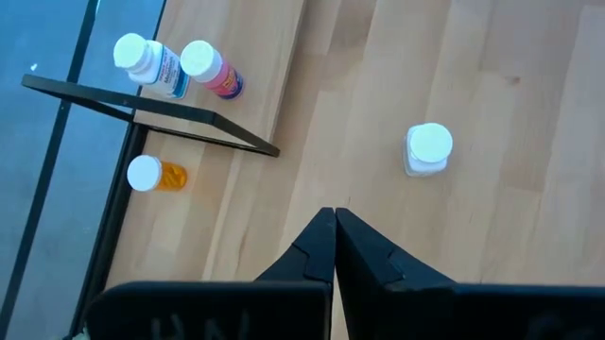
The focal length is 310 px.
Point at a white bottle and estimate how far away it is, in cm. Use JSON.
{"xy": [149, 62], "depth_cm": 33.2}
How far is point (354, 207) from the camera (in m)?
0.383
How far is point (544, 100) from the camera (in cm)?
35.3
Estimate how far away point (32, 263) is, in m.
1.418
